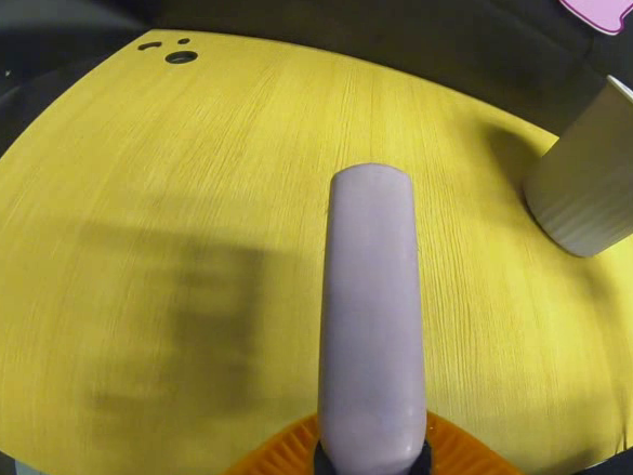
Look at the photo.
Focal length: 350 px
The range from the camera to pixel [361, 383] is 4.1 in.
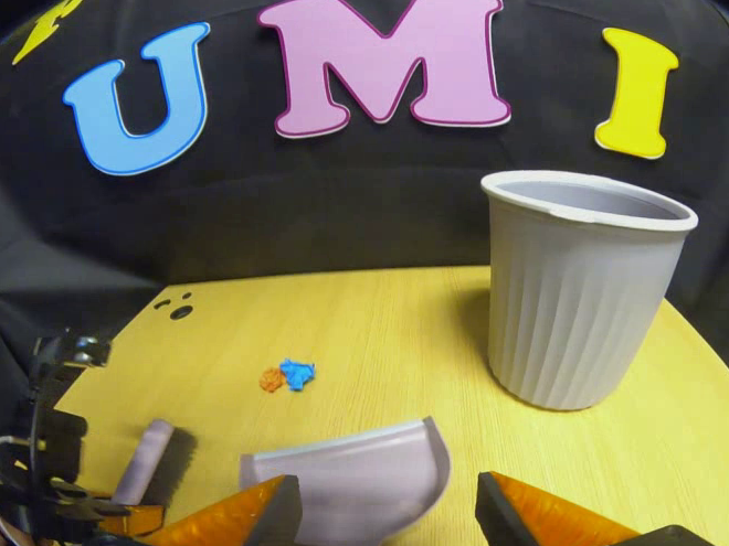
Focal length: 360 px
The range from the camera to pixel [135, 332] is 23.6 in.
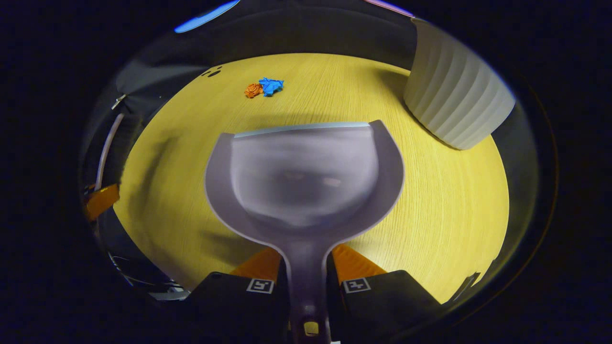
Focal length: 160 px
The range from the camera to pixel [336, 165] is 6.5 in.
